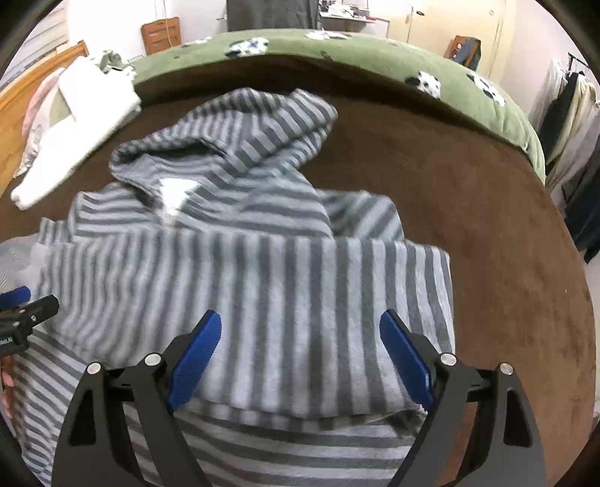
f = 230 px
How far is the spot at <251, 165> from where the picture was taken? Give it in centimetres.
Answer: 21.9 cm
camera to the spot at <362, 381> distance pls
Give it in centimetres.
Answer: 12.6 cm
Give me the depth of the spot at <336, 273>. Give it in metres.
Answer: 0.163 m
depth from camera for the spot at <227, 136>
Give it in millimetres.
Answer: 272 mm
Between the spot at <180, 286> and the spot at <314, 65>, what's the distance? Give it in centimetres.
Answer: 44.6 cm
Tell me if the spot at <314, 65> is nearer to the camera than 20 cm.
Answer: no
